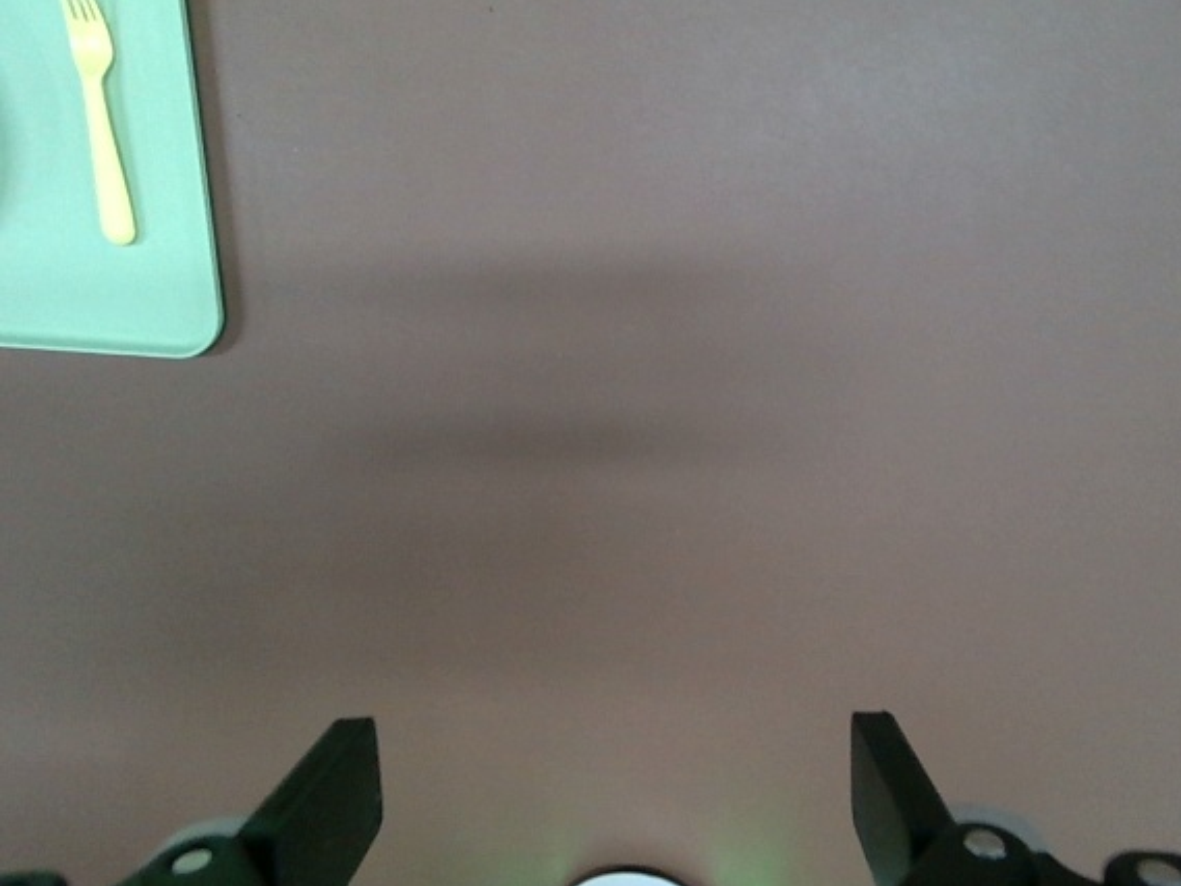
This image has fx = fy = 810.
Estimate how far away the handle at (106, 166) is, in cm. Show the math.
Physical size ≈ 10.2 cm
Edges: (89, 81), (122, 244)
Size in pixels = √((122 - 89)² + (244 - 81)²) = 166 px
Depth = focal length · physical size / size in pixels = 810 · 10.2 / 166 = 49.8 cm
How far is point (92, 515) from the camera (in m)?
0.610
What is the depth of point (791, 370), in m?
0.537
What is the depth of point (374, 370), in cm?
55.8
